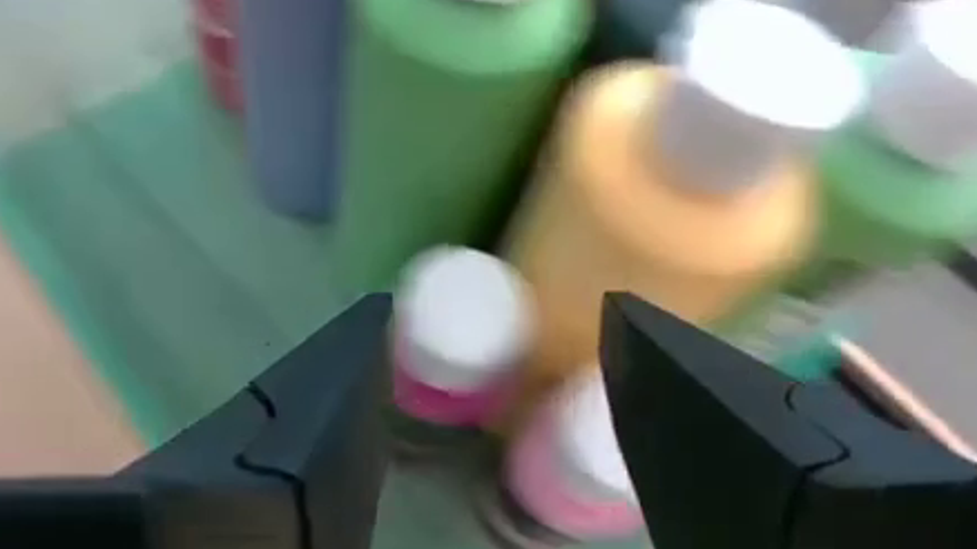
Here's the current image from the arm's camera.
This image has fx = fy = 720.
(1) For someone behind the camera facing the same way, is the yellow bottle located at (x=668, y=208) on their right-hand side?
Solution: yes
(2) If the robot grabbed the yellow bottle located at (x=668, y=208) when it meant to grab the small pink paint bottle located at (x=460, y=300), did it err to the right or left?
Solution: right
